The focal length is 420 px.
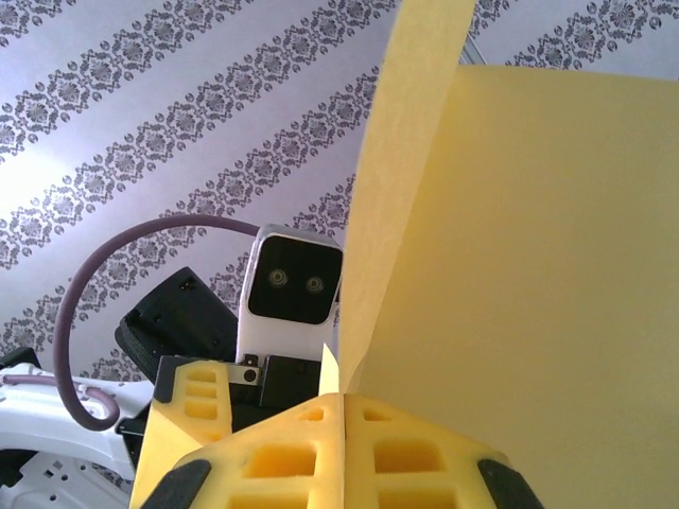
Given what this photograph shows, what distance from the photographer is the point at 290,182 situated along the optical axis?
0.662m

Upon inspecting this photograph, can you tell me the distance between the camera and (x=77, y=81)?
57.1cm

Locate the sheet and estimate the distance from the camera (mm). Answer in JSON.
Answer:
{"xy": [530, 265], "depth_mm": 147}

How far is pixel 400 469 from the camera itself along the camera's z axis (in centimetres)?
7.3

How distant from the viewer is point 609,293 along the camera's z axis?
0.148m

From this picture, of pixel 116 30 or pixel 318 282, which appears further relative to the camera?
pixel 116 30

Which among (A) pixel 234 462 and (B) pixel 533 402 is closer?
(A) pixel 234 462

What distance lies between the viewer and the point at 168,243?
631 millimetres

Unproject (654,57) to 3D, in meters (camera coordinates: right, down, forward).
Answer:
(0.389, -0.249, 0.511)

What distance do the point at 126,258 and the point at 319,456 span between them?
0.634 meters

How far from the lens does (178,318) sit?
0.258 meters

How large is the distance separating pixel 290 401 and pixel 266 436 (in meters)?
0.135

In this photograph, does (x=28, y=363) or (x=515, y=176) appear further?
(x=28, y=363)

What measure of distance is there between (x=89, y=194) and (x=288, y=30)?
0.385 meters

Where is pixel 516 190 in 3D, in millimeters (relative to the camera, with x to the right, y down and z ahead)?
(64, -25, 151)

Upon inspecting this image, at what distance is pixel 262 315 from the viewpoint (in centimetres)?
20.6

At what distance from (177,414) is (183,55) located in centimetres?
61.7

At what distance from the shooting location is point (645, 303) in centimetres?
14.9
